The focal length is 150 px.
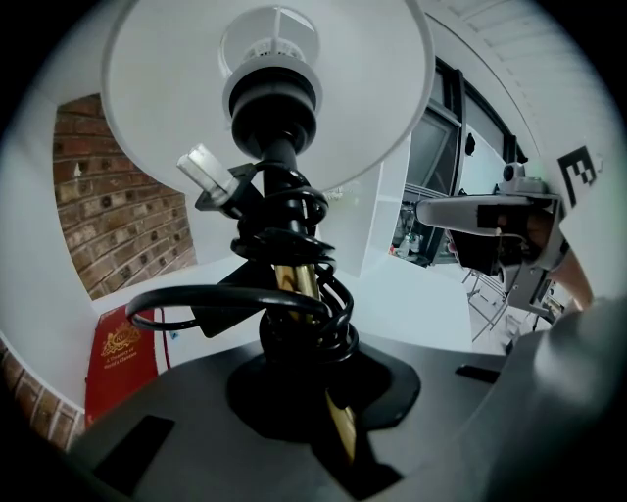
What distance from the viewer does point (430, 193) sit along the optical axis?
1.072m

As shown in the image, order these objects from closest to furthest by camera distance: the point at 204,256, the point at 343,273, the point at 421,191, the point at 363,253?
the point at 363,253 < the point at 343,273 < the point at 204,256 < the point at 421,191

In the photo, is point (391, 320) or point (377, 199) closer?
point (391, 320)

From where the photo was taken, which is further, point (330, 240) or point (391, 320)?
point (330, 240)

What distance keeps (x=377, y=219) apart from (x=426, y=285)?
1.106 feet

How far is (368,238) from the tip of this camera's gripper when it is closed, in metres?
0.336

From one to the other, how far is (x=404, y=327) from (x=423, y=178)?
1624mm

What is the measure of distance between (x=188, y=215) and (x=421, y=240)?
2.139 metres

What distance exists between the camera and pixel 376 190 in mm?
341

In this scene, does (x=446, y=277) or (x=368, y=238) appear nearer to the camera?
(x=368, y=238)

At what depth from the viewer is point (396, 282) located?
445mm

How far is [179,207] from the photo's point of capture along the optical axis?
561 mm

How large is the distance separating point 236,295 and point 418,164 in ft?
5.727

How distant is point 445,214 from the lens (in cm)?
10.4

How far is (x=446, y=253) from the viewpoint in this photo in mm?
1497

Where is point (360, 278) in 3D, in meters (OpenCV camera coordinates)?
(0.141, 0.081, 0.452)

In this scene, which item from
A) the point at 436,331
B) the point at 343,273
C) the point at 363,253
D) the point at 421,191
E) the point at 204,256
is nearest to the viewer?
the point at 436,331

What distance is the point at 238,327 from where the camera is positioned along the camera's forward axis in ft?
0.845

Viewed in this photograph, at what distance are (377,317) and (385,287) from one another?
133mm

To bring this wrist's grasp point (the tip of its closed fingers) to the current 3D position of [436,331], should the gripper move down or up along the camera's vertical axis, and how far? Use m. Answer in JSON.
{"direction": "down", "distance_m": 0.133}

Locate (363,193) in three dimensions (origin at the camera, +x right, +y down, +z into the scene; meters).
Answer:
(0.129, -0.158, 0.366)

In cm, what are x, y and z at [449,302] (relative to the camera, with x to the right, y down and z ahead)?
(42.2, 15.6, 36.0)

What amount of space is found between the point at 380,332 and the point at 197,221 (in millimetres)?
919

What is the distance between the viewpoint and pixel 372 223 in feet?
1.252

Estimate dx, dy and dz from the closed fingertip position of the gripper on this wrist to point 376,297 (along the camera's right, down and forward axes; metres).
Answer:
(0.159, 0.068, 0.268)

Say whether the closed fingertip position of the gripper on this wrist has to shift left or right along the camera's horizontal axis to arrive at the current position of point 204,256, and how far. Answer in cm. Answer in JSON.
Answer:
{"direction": "left", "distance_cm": 66.0}

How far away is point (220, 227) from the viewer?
719mm
